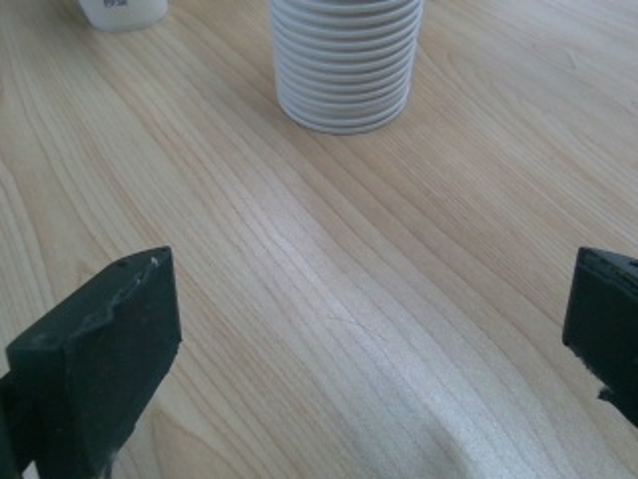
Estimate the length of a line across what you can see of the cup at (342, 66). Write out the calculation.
Actual size ≈ 6.7 cm
Edge pixels: (276, 66), (411, 66)
Size in the image = 411 - 276 = 135 px
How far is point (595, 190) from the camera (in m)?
0.202
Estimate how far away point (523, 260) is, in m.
0.181
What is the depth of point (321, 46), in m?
0.187
